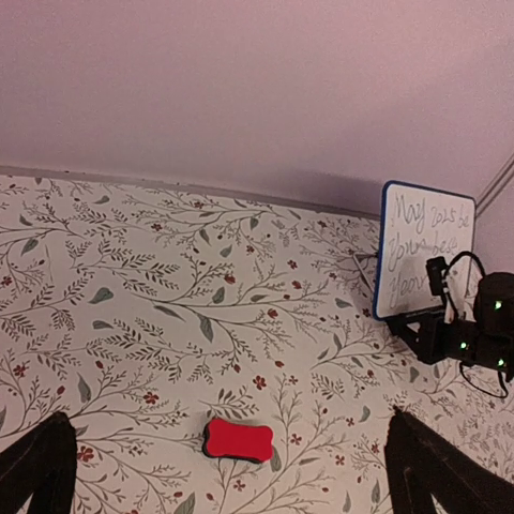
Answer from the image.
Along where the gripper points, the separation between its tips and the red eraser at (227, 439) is 6.1in.
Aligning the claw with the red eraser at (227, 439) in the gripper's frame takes 0.1in to the left and 8.7in down.
